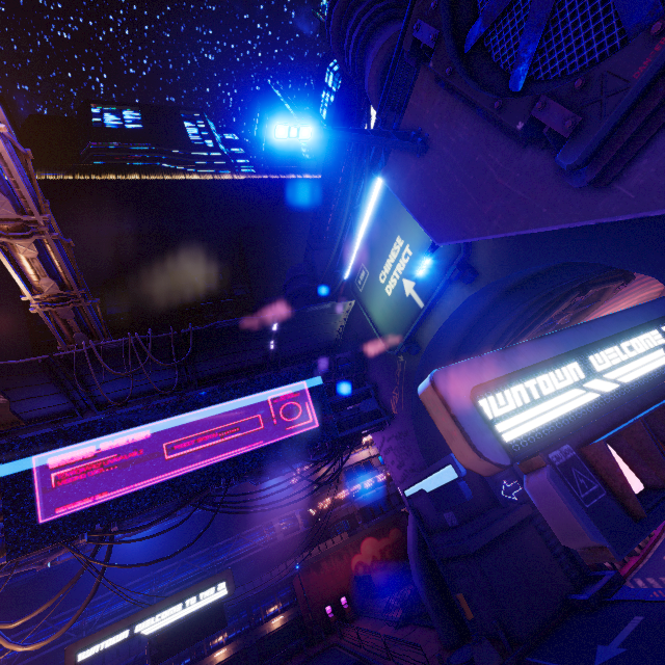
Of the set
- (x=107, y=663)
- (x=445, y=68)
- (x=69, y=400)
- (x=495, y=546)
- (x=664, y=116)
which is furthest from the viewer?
(x=107, y=663)

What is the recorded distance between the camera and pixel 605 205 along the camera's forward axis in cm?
452

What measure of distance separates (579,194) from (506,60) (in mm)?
2227

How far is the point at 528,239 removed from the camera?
10.6 metres

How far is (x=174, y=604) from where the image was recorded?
12.0 m

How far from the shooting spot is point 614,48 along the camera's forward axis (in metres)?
3.78

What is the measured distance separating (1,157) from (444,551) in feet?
87.6

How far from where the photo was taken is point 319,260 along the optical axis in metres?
27.6

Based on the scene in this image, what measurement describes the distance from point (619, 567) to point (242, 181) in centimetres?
8645

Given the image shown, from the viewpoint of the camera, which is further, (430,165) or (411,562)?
(411,562)

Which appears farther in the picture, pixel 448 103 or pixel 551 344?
pixel 448 103

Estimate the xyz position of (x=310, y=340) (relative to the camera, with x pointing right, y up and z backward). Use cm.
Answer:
(-125, -44, -1856)

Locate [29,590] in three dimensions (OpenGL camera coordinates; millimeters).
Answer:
(-32851, -28005, -36062)

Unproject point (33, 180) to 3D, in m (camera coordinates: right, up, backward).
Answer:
(-13.77, 7.02, -15.33)

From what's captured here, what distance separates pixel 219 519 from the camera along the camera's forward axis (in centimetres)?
4122

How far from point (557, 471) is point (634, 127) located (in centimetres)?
374

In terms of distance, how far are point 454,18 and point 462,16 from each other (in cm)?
12

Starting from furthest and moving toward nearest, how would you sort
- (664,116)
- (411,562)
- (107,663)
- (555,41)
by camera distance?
1. (107,663)
2. (411,562)
3. (555,41)
4. (664,116)

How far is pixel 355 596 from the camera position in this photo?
32469 mm

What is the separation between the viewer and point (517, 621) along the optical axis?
14.1 m

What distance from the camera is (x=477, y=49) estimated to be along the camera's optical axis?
5.13m

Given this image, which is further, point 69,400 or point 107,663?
point 107,663

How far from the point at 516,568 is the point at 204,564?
27.2 meters
